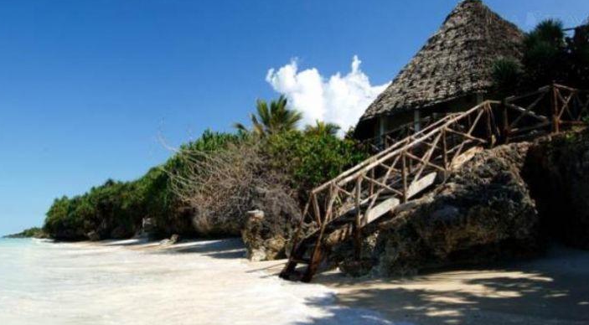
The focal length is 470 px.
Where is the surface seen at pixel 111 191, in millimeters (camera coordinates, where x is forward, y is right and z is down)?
(36478, -14474, 2293)

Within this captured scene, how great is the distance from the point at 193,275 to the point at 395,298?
14.6ft

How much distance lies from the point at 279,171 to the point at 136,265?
4.83 m

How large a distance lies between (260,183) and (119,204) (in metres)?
24.5

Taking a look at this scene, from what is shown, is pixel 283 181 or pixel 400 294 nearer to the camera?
pixel 400 294

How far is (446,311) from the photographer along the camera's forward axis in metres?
5.01

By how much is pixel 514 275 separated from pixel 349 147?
8020 mm

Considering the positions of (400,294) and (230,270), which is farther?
(230,270)

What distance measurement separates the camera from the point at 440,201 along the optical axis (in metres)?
7.73

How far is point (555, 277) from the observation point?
6488mm

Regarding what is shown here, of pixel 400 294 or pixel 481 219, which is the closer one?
pixel 400 294

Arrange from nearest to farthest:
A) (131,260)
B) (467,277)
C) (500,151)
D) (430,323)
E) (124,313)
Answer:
(430,323) < (124,313) < (467,277) < (500,151) < (131,260)

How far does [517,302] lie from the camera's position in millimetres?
5312

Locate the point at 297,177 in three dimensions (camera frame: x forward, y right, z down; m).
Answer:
(13.52, 0.07, 0.43)

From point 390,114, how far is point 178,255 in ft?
27.3

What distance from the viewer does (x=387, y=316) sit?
4866mm

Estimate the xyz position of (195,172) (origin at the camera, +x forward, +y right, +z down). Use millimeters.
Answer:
(19433, -4148, 407)

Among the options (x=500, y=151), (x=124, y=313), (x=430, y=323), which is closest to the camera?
(x=430, y=323)

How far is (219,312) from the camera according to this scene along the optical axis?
518 cm

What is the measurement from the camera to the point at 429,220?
7.58 metres

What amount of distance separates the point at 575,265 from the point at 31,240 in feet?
170

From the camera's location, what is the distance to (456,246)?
7.69m

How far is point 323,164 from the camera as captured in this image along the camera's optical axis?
1350cm
